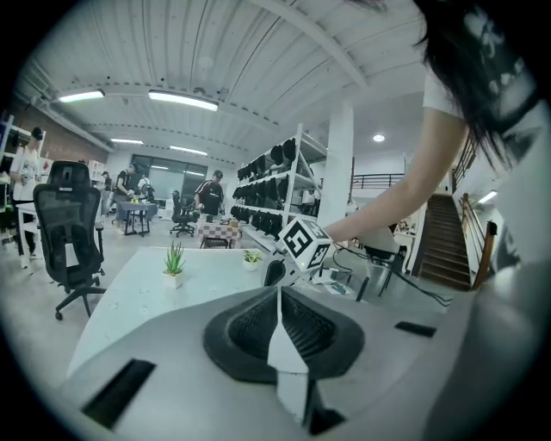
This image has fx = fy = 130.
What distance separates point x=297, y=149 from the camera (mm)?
1258 mm.
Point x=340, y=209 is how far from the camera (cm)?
142.8 cm.
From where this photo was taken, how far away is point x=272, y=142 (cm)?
343.0 cm.
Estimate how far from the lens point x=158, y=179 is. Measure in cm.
386.3 cm.
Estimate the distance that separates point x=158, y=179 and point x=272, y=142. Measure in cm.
449.0 cm.
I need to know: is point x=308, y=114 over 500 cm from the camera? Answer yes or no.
No.
